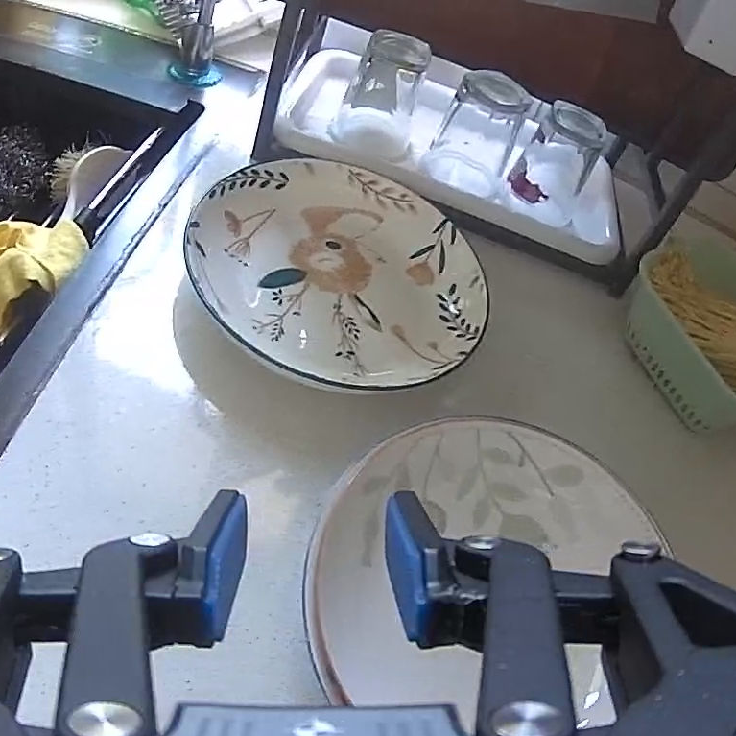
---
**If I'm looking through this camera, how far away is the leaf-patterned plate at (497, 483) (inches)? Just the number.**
14.0

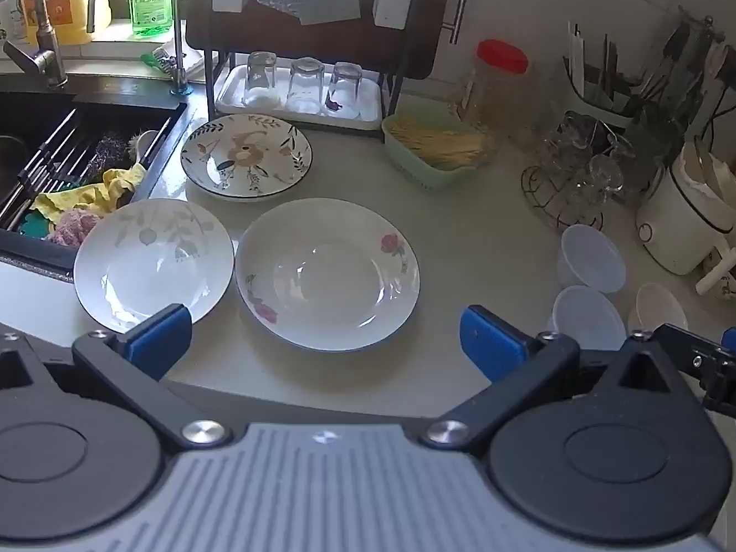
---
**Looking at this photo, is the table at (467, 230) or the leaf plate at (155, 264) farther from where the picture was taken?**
table

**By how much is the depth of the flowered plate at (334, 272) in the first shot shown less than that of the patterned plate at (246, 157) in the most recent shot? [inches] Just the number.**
6.0

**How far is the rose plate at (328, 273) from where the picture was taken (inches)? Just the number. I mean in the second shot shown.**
18.7

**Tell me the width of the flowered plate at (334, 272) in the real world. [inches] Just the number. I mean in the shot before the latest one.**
7.2

